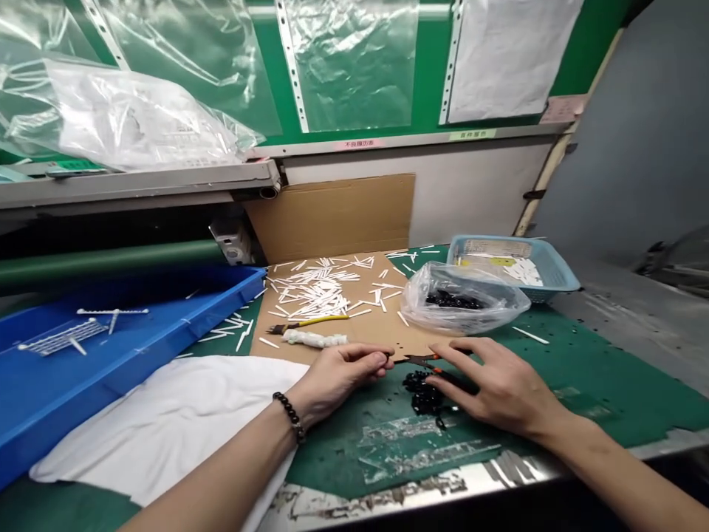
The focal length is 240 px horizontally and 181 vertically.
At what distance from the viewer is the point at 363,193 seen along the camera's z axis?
1.950ft

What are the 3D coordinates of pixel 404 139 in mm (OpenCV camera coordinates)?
(107, -366, 521)

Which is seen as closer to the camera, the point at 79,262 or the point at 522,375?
the point at 522,375

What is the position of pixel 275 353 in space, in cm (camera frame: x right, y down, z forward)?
(-13.2, 19.3, 38.0)

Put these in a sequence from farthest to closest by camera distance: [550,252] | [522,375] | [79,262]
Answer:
[550,252] → [79,262] → [522,375]

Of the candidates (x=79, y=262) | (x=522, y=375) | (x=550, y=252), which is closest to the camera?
(x=522, y=375)

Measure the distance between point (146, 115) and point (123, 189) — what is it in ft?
0.570

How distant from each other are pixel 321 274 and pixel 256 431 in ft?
1.412

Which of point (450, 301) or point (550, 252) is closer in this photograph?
point (450, 301)

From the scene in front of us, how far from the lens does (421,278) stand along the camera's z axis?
0.463 meters

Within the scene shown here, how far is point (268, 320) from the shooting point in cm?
45.3

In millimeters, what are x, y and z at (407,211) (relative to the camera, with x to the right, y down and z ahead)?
(147, -200, 664)

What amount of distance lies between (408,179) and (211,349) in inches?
25.47

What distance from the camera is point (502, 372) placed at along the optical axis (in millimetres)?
256

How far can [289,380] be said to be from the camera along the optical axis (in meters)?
0.320

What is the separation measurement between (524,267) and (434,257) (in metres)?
0.214

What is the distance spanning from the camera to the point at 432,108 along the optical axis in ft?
1.621

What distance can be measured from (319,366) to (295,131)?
21.88 inches

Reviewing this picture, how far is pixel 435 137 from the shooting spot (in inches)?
20.98

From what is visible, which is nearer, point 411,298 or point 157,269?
point 411,298

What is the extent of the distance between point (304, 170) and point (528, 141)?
559 mm

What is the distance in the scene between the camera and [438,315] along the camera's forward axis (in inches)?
15.80

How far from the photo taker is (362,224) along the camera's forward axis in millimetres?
658
